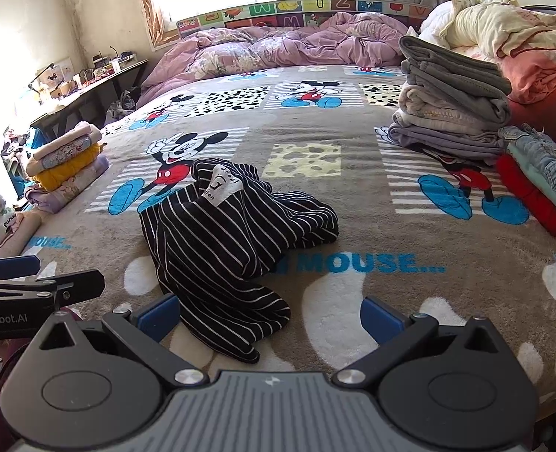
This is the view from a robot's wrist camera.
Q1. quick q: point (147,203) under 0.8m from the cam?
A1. yes

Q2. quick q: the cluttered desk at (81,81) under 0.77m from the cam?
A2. no

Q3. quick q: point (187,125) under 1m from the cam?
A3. yes

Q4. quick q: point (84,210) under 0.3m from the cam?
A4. no

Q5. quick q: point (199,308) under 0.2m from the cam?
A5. no

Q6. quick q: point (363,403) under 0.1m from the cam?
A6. yes

